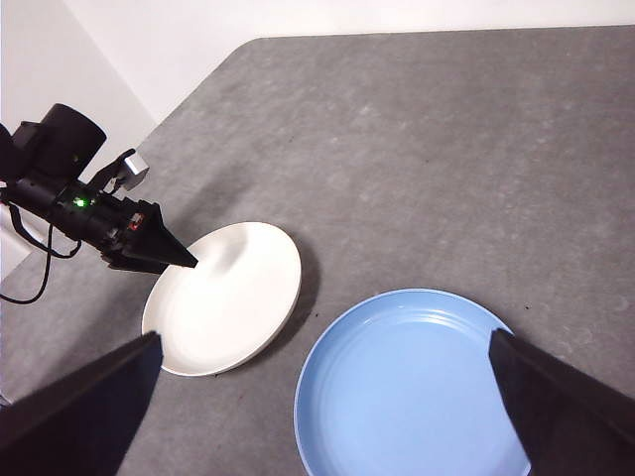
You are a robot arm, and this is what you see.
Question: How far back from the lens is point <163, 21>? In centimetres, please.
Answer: 109.9

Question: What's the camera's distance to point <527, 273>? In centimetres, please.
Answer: 42.3

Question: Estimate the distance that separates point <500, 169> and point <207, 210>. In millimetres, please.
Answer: 399

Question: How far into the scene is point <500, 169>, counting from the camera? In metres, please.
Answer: 0.513

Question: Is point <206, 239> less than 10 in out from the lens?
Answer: no

